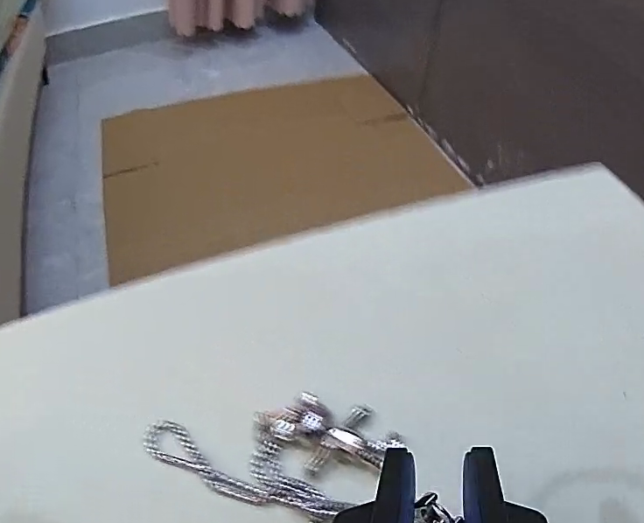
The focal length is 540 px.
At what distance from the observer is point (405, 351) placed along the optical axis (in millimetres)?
193

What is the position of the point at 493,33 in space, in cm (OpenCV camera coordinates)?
(27.9, -40.8, 85.3)

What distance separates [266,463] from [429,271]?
0.105 m

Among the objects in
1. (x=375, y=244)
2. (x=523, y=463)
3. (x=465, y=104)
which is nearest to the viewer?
(x=523, y=463)

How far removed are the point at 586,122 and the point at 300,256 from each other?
643 mm

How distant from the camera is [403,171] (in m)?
1.025

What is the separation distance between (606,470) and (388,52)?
120.1 cm

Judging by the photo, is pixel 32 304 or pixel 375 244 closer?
pixel 375 244

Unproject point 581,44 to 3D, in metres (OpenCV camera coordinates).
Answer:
(0.354, -0.327, 0.669)

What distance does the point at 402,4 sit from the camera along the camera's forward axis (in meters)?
1.106

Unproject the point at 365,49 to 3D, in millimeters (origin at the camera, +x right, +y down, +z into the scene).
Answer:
(92, -553, 1329)

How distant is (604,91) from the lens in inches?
25.73

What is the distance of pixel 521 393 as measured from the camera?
18.0 centimetres

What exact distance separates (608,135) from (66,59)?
145.0cm

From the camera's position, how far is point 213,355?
19.1 centimetres

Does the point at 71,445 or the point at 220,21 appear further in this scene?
the point at 220,21

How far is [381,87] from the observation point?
1283mm

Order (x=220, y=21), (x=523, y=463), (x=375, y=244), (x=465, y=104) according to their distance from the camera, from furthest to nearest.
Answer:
(x=220, y=21) > (x=465, y=104) > (x=375, y=244) > (x=523, y=463)

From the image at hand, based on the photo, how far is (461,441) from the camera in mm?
167

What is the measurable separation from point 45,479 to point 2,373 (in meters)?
0.051

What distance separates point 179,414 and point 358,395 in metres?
0.062

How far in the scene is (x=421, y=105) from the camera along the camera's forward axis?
113.0 centimetres

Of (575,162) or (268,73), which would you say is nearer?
(575,162)
